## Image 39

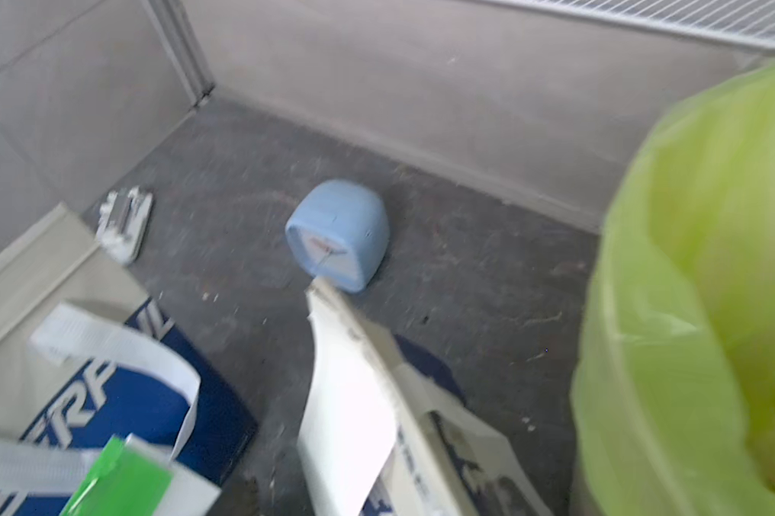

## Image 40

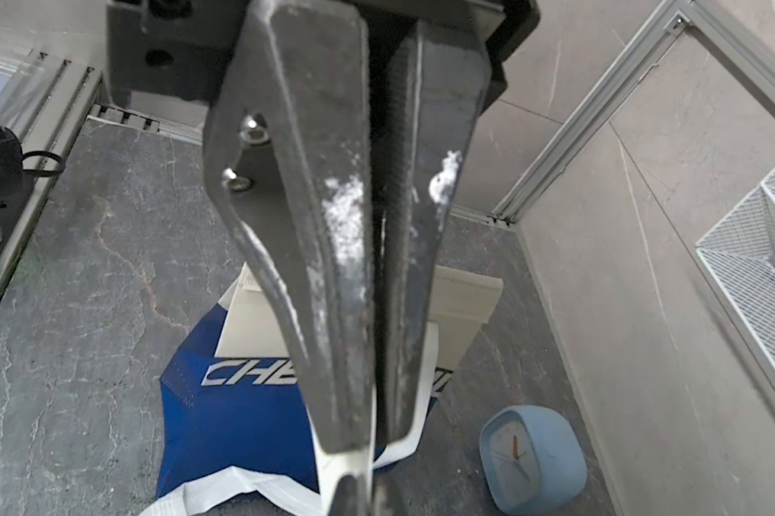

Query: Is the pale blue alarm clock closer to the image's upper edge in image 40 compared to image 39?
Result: no
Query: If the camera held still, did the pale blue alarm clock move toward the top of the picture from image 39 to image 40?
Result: no
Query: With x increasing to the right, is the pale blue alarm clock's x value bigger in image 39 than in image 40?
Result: no
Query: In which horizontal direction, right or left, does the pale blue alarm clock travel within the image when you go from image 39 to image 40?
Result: right
